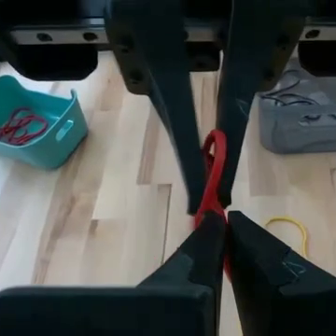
hey which is further back, the spot at pixel column 14, row 46 or the spot at pixel column 182, row 63
Reply in plain English. Farther: the spot at pixel column 14, row 46
Looking at this photo, what's the depth of the spot at pixel column 292, row 177? Reply in plain English. 32.1 cm.
The spot at pixel column 14, row 46 and the spot at pixel column 182, row 63: distance? Reply in plain English. Approximately 7.8 cm.
how about the spot at pixel column 224, row 127, is it farther than 6 cm from the camera Yep
what is distance between the spot at pixel column 203, row 68 and the spot at pixel column 68, row 149
Reply in plain English. I'd say 28.6 cm.
